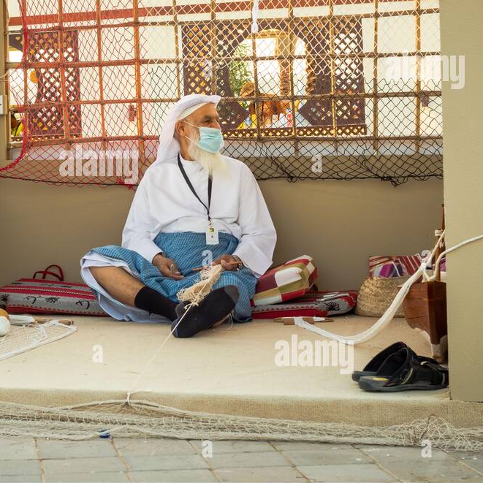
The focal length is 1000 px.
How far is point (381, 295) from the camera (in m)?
4.906
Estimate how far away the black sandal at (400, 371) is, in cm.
344.9
